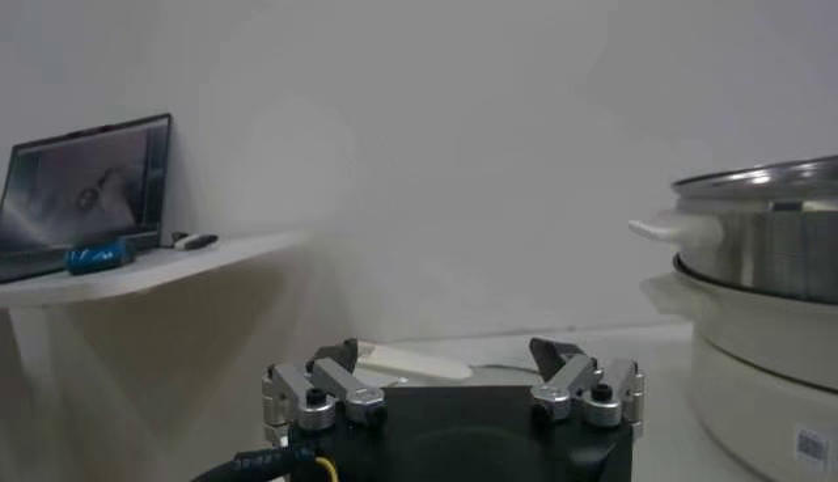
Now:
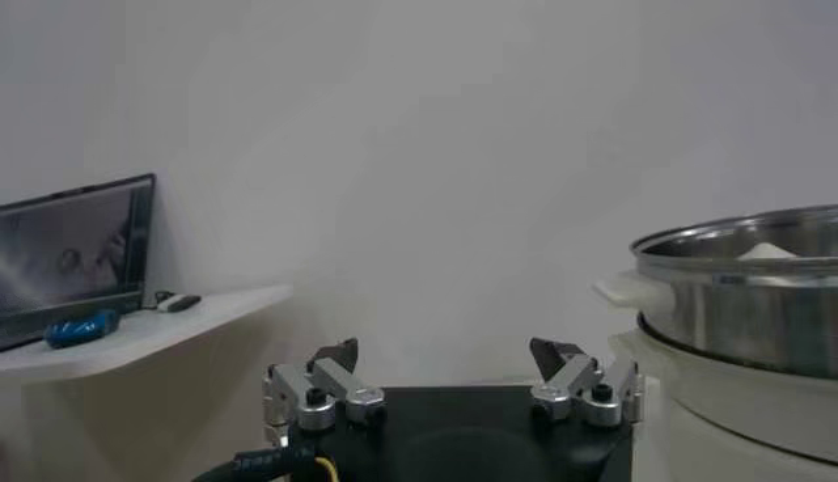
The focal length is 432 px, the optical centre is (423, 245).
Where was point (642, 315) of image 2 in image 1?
[678, 257]
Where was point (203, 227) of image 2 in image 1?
[220, 169]
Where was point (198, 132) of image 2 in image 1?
[214, 70]
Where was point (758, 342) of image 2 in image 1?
[818, 274]
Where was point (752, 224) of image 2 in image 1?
[810, 169]
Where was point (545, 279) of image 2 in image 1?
[569, 231]
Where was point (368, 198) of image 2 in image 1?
[388, 142]
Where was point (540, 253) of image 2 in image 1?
[565, 203]
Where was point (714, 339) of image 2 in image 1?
[764, 274]
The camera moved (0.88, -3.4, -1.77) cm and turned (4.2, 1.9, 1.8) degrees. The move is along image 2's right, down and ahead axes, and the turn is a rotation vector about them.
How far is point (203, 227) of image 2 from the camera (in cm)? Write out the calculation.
Same point in image 1: (220, 169)
Lens distortion: small
With the camera's turn undone = (220, 169) rotated by (-4.2, -1.9, -1.8) degrees = (202, 207)
Parallax in y = 207 - 227 = -20 px
Pixels from centre = 207 - 245 = -38 px
Depth = (focal length × move down - pixels from centre × move ahead) / parallax = (432 × (-3.4) - (-38) × (-1.77)) / (-20) = (-1468.8 - 67.26) / (-20) = -1536.06 / (-20) = 76.8 cm
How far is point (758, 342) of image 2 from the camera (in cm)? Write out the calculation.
Same point in image 1: (818, 274)
Lens distortion: small
With the camera's turn undone = (818, 274) rotated by (-4.2, -1.9, -1.8) degrees = (796, 293)
Parallax in y = 293 - 342 = -49 px
Pixels from centre = 293 - 245 = 48 px
Depth = (focal length × move down - pixels from centre × move ahead) / parallax = (432 × (-3.4) - 48 × (-1.77)) / (-49) = (-1468.8 - (-84.96)) / (-49) = -1383.84 / (-49) = 28.2 cm
